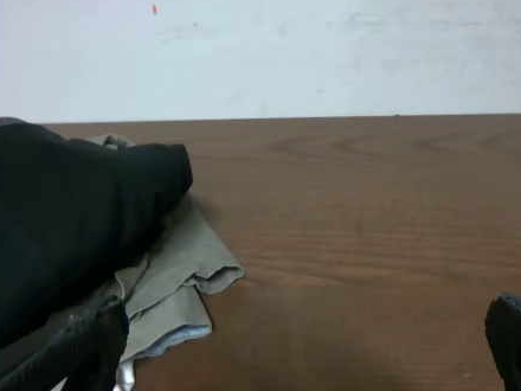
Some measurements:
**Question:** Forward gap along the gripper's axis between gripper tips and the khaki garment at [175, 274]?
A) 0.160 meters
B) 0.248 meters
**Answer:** A

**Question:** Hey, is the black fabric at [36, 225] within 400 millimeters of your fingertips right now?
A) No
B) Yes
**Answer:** B

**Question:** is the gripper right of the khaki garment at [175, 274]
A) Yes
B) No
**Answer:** A

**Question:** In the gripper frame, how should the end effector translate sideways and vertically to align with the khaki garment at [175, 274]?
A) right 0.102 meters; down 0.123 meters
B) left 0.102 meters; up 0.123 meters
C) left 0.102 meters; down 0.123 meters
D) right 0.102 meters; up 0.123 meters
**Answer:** C

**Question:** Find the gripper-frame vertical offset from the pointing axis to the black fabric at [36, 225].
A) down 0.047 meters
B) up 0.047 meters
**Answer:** A

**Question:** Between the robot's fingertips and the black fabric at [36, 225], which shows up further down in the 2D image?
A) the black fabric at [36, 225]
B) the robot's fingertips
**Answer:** B

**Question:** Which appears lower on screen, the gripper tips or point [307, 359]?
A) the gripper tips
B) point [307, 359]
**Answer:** B

